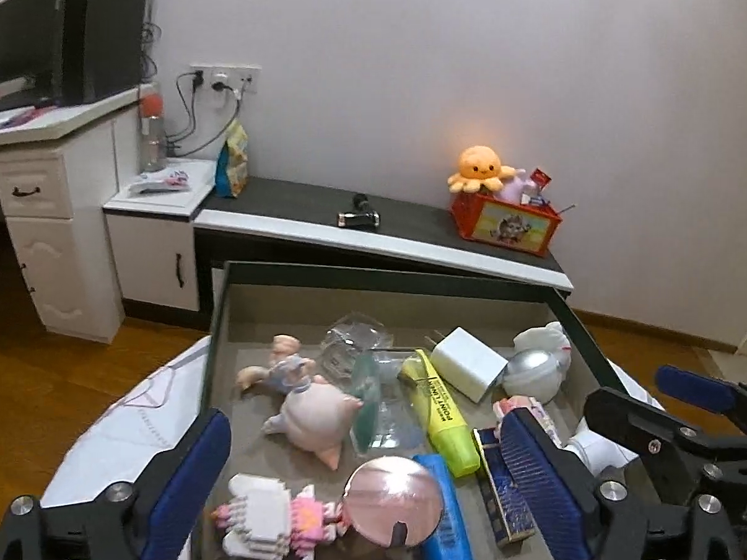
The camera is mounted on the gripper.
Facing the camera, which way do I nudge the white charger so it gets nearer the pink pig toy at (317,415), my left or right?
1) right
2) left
1
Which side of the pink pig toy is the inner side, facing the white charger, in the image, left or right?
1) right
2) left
1
